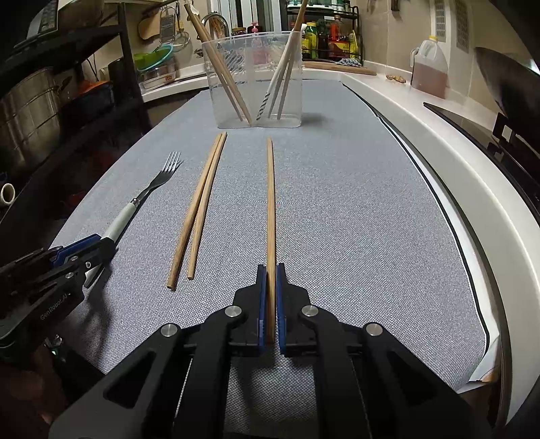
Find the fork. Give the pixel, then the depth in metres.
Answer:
(161, 178), 0.228 metres

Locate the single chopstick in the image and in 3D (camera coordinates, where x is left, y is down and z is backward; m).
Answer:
[270, 202], at (-0.001, -0.016, -0.182)

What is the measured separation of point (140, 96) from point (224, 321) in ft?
3.195

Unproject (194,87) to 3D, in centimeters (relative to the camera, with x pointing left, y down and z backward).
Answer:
(29.3, -52.0, -64.5)

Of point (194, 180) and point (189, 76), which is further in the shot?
point (189, 76)

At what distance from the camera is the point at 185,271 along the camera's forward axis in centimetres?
13.8

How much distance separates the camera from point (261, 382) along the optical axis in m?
0.085

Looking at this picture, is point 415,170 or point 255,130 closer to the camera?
point 415,170

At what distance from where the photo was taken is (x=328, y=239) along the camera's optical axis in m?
0.149

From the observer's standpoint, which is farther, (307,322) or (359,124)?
(359,124)

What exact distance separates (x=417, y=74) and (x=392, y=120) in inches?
20.79

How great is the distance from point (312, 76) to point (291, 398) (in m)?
0.808

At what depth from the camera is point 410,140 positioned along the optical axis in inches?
8.98

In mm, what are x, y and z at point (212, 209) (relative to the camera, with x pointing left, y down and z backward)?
(52, -10, -181)

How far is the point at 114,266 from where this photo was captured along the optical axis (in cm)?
14.2

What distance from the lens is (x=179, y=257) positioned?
0.143 meters

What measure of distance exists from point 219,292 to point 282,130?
0.255 m

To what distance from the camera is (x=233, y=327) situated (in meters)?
0.073

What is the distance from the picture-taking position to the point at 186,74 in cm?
104.6

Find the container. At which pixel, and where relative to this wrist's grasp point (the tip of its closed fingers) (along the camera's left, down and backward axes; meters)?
(256, 81), offset (0.021, -0.248, -0.133)
